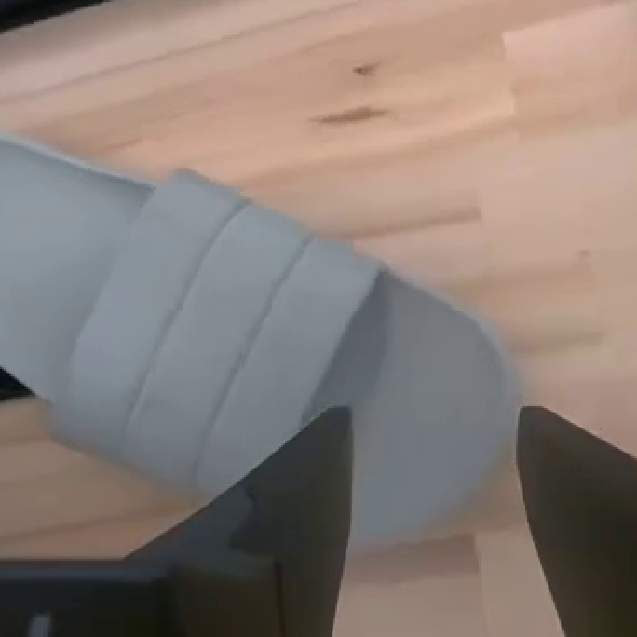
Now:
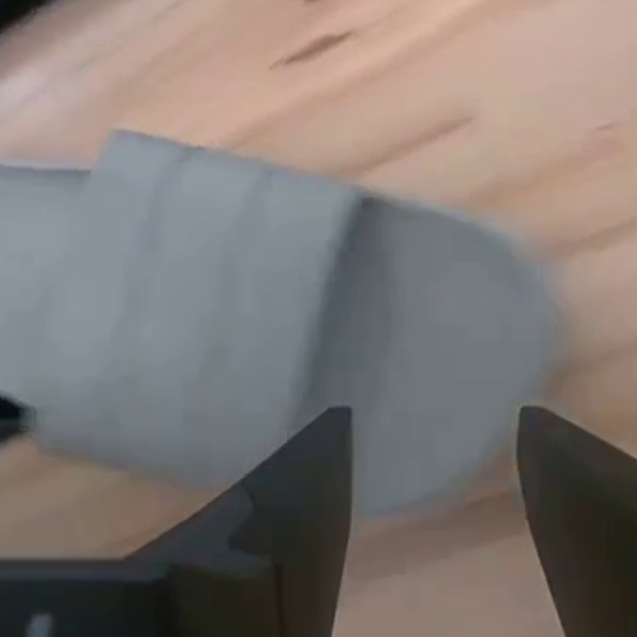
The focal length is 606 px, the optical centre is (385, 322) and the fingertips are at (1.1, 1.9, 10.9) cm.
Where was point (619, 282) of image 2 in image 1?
[568, 382]
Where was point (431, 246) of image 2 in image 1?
[424, 322]
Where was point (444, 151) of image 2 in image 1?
[447, 238]
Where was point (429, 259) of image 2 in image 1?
[416, 330]
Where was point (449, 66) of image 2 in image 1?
[469, 165]
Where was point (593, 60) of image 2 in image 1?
[587, 195]
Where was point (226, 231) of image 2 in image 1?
[258, 280]
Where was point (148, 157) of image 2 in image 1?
[204, 201]
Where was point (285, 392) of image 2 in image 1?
[292, 425]
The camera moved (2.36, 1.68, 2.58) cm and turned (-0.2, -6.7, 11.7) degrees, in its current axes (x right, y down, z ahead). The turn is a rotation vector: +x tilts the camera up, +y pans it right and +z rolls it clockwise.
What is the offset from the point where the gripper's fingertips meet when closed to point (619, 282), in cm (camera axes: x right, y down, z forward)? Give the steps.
In image 1: (568, 382)
Lens distortion: small
Without the rotation = (568, 382) rotated by (0.2, 6.7, -11.7) degrees = (657, 335)
Disparity in y = 335 - 282 = 53 px
Pixels from centre = 335 - 322 = 13 px
Depth = (focal length * move down - pixels from centre * move ahead) / disparity = (606 * 1.68 - 13 * 2.58) / 53 = (1018.08 - 33.54) / 53 = 984.54 / 53 = 18.6 cm
Right of the camera = (x - centre x) * depth / focal length = (619 - 385) * 18.6 / 606 = 7.2 cm
Down from the camera = (y - centre y) * depth / focal length = (282 - 322) * 18.6 / 606 = -1.2 cm
From the fingertips = (right, down, depth) - fingertips = (7.2, -1.2, 18.6) - (1.1, 1.9, 10.9) = (6.1, -3.1, 7.7) cm
Between the fingers? no
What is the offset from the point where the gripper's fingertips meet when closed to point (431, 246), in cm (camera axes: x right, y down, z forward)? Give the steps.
In image 1: (424, 322)
Lens distortion: small
Without the rotation = (424, 322) rotated by (0.2, 6.7, -11.7) degrees = (494, 305)
Disparity in x = 494 - 431 = 63 px
Pixels from centre = 494 - 385 = 109 px
Depth = (focal length * move right - pixels from centre * move ahead) / disparity = (606 * 2.36 - 109 * 2.58) / 63 = (1430.16 - 281.22) / 63 = 1148.94 / 63 = 18.2 cm
Right of the camera = (x - centre x) * depth / focal length = (431 - 385) * 18.2 / 606 = 1.4 cm
Down from the camera = (y - centre y) * depth / focal length = (246 - 322) * 18.2 / 606 = -2.3 cm
From the fingertips = (right, down, depth) - fingertips = (1.4, -2.3, 18.2) - (1.1, 1.9, 10.9) = (0.3, -4.2, 7.3) cm
Between the fingers? no
